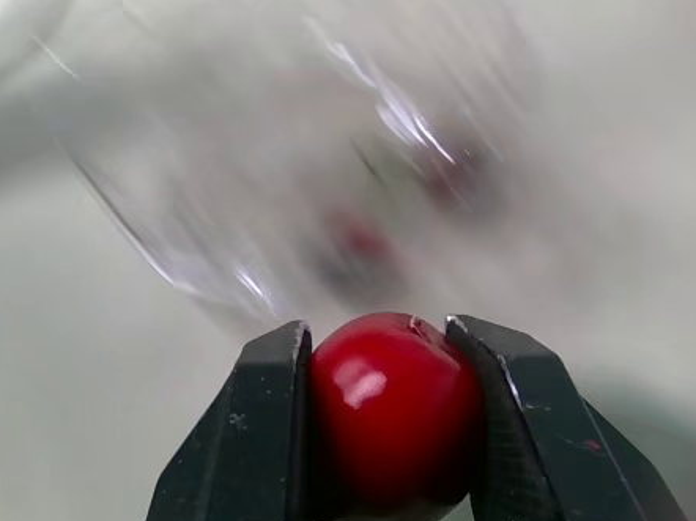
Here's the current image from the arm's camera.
deeper of the single red cherry at pixel [396, 422] and the spot at pixel [329, 222]:
spot at pixel [329, 222]
the spot at pixel [304, 93] vs the spot at pixel [537, 210] depth delta (cm):
4.7
distance from camera to the spot at pixel [399, 282] (cm):
25.3
distance from camera to the spot at pixel [444, 150] (cm):
27.6
the spot at pixel [399, 387] z distance from camera (cm):
7.5
